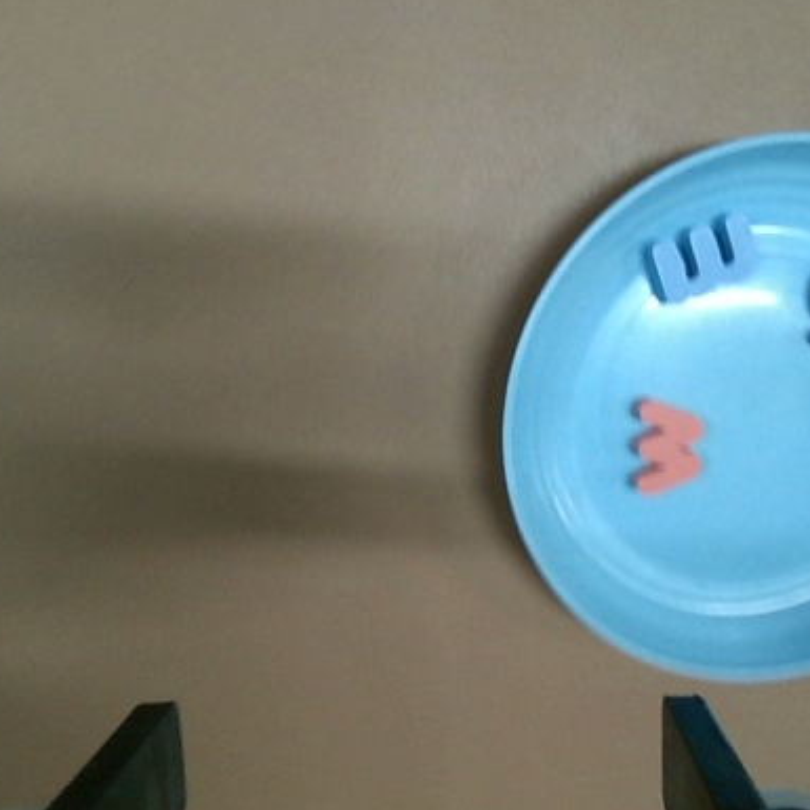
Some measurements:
In a straight line, how far is the sky blue plate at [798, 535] from the fingertips?
0.200 meters.
